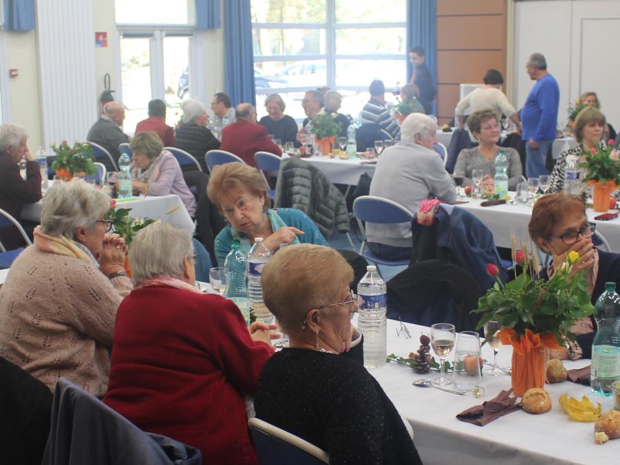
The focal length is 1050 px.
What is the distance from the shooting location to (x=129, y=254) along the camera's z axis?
3251 mm

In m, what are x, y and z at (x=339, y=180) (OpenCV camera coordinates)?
(0.26, -0.45, 9.31)

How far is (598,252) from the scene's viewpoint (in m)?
3.69

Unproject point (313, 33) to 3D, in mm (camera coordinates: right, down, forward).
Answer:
(53, -2900, 15510)

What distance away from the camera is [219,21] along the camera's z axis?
13.9m

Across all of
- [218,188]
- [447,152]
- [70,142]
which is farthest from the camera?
[70,142]

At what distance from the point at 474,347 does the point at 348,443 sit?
3.18 feet

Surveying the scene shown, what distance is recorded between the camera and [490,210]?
6695 mm

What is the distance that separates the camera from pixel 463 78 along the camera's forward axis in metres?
13.8

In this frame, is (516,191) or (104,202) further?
(516,191)

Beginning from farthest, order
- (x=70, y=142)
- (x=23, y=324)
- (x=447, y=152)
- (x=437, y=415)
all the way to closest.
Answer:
(x=70, y=142), (x=447, y=152), (x=23, y=324), (x=437, y=415)

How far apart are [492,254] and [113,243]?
72.0 inches

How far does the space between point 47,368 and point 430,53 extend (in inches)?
443

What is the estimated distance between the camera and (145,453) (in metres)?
2.68

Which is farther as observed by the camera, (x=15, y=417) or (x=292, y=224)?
(x=292, y=224)

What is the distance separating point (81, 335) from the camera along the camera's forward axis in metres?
3.56

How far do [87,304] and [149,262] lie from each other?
47cm

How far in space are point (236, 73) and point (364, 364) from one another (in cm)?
1106

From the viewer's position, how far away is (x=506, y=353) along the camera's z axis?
3.48m

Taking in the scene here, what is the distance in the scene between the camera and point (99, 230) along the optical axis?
12.9ft

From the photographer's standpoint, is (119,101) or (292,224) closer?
(292,224)

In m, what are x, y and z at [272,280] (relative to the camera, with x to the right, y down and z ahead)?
(-0.09, 0.12, 2.66)

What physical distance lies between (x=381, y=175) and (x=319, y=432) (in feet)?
14.1
